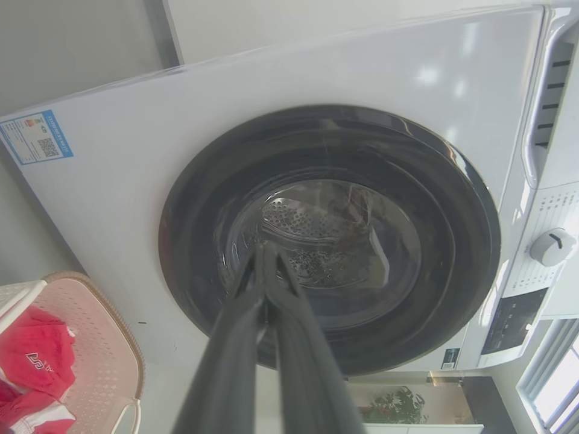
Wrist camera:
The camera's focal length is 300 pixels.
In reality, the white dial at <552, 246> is 5.0cm wide.
